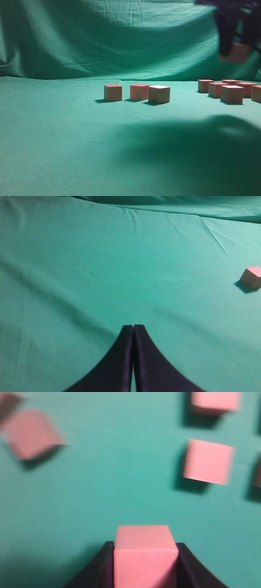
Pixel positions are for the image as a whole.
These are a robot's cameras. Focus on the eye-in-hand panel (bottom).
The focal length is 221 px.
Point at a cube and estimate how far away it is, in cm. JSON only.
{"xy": [144, 566], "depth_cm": 10.3}
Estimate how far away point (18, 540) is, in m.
0.22
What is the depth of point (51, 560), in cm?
22.2
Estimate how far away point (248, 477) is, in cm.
19.8
